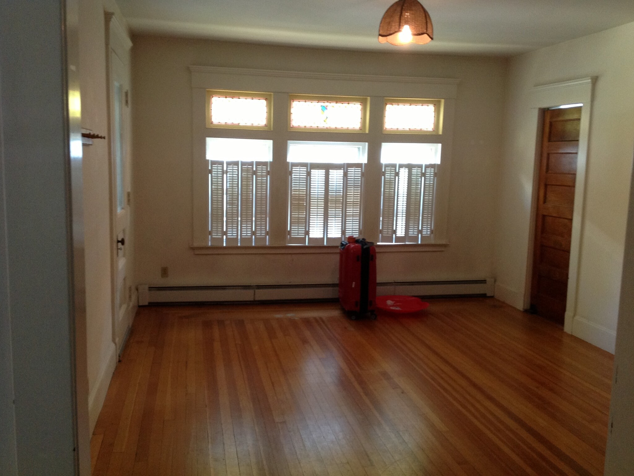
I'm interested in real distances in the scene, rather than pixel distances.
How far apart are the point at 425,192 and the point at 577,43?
2038mm

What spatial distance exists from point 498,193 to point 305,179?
88.8 inches

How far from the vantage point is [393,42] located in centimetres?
336

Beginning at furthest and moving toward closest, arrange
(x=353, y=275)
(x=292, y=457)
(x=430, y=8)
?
1. (x=353, y=275)
2. (x=430, y=8)
3. (x=292, y=457)

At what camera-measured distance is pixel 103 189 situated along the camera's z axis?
3417 millimetres

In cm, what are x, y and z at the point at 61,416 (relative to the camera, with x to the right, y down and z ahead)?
(-56, 39, 115)

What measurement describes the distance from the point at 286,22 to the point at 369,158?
1804 millimetres

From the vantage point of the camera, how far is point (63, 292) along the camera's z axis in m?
1.13

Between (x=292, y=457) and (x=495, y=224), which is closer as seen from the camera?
(x=292, y=457)

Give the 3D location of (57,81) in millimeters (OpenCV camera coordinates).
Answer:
(-531, -320, 1083)

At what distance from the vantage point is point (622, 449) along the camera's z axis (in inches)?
52.6

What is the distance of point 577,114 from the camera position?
15.9 ft

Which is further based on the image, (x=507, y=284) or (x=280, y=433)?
(x=507, y=284)

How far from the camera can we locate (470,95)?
5909mm

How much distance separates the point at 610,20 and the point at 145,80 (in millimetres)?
4117

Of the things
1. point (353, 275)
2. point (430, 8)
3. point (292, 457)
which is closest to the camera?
point (292, 457)

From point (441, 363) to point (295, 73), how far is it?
3.22 meters

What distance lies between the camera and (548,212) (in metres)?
5.28

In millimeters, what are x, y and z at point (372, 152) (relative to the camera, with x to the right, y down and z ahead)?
(606, -930, 5757)

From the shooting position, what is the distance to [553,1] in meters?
3.72

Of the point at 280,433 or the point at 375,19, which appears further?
the point at 375,19

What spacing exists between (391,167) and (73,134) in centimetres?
489

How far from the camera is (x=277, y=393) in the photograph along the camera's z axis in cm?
351
